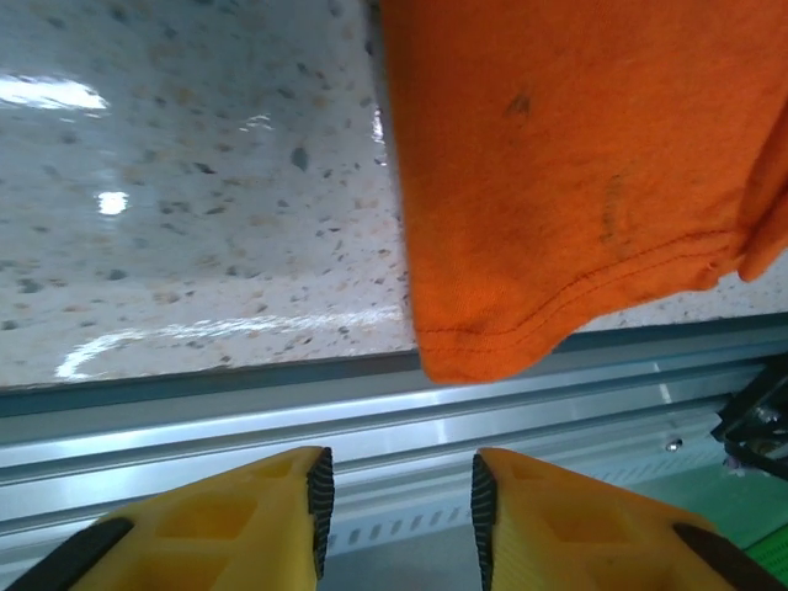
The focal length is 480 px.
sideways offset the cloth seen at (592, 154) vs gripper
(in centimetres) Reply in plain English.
I'd say 4.5 centimeters right.

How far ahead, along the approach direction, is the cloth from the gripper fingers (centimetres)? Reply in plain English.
Roughly 5.1 centimeters.

